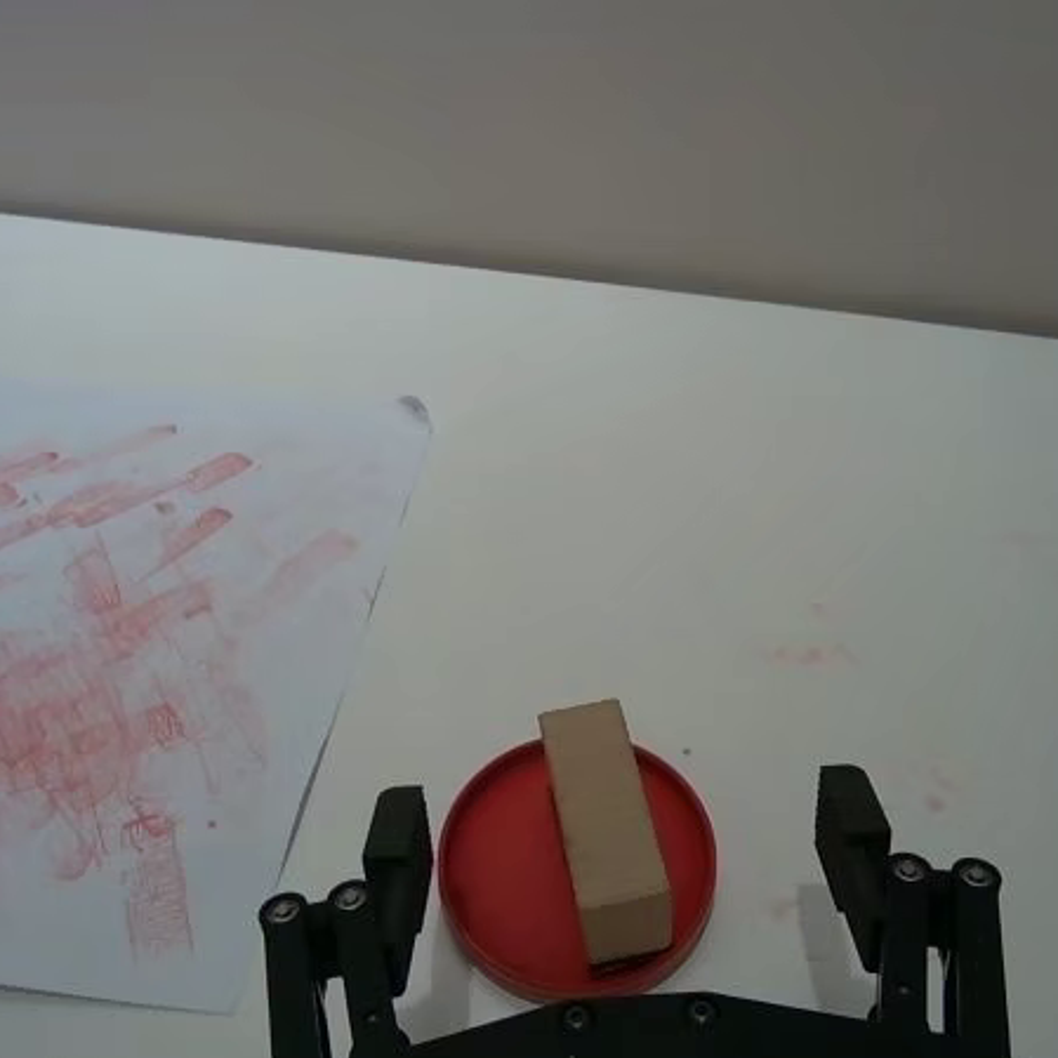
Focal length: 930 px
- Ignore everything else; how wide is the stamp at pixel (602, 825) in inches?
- 0.7 inches.
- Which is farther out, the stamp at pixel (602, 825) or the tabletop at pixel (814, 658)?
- The tabletop.
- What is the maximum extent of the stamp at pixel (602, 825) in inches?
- 2.2 inches.
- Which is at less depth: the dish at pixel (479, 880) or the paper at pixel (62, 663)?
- The dish.
